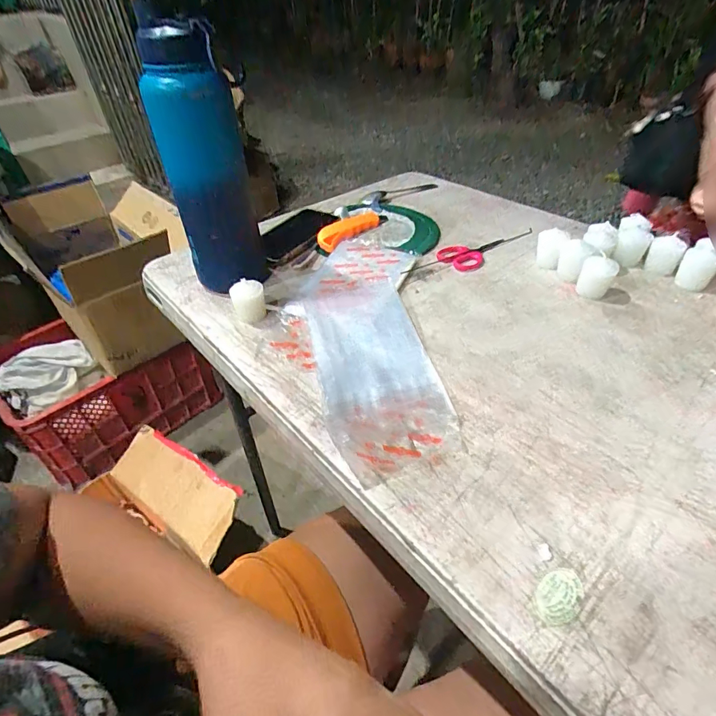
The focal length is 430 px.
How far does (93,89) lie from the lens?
2.053 metres

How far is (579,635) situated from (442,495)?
0.396 ft

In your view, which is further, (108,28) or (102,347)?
(108,28)

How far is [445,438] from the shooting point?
379mm

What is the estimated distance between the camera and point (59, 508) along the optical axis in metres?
0.312

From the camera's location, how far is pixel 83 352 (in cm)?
115.9

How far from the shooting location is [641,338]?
1.542ft

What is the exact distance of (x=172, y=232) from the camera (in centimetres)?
117.4

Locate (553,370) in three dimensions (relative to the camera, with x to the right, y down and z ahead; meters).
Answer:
(0.198, 0.012, 0.439)

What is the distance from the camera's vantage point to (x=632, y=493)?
33.6cm

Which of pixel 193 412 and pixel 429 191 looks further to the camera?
pixel 193 412

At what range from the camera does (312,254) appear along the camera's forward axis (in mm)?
641

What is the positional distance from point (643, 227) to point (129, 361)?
1084mm

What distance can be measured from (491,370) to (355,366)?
137 millimetres

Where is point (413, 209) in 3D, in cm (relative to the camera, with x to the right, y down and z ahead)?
(9.6, -26.0, 75.7)

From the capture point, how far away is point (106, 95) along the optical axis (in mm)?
2013

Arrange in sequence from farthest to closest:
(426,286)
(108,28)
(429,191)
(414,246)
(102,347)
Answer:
(108,28)
(102,347)
(429,191)
(414,246)
(426,286)

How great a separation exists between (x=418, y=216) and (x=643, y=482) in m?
0.522

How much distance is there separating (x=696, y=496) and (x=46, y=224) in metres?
1.445

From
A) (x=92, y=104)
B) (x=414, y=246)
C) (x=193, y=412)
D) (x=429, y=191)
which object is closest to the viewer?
(x=414, y=246)

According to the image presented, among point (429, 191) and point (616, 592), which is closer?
point (616, 592)

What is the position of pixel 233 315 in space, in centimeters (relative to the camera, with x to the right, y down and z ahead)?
(-15.1, -5.1, 52.5)

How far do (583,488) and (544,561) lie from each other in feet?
0.236
